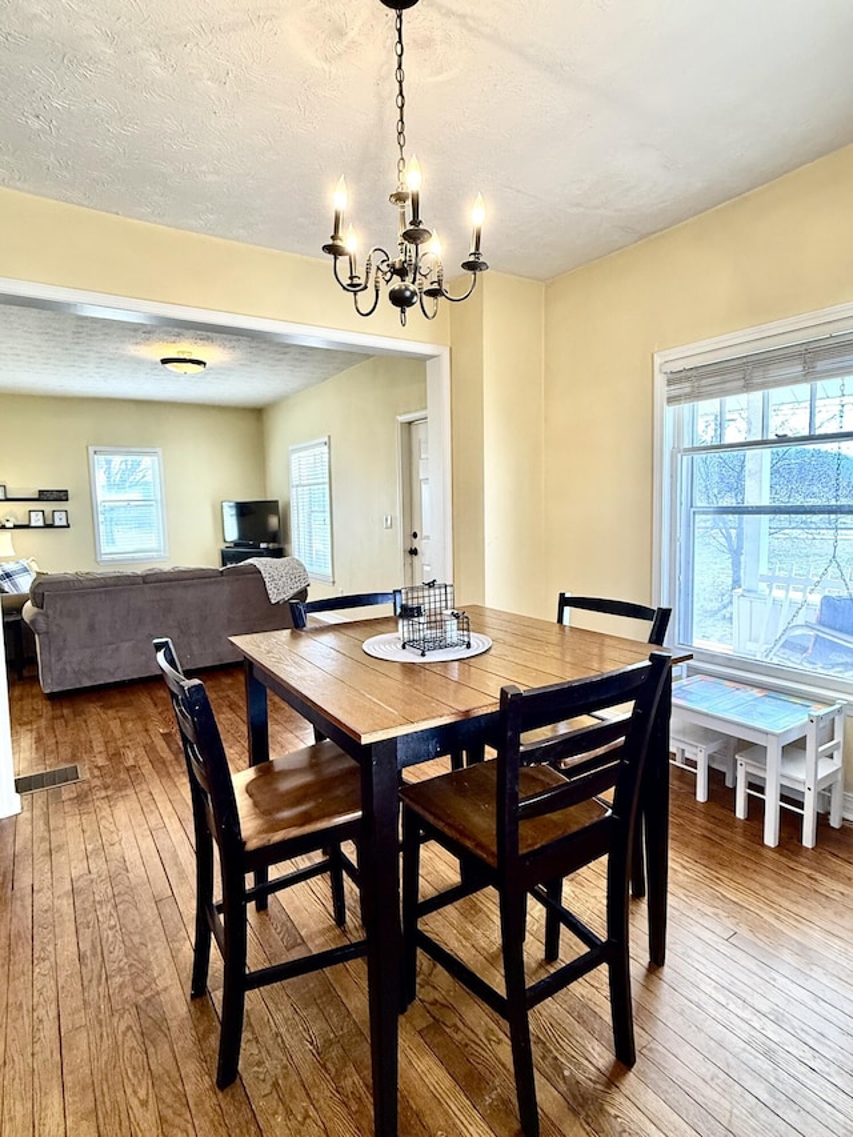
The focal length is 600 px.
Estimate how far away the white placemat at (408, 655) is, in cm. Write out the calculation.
Edge pixels: (361, 647), (491, 647)
Actual size ≈ 39.5 cm
Size in the image = 491 − 361 = 130 px
Distance from the camera = focal length × actual size / size in the image = 600 × 39.5 / 130 = 182.3 cm
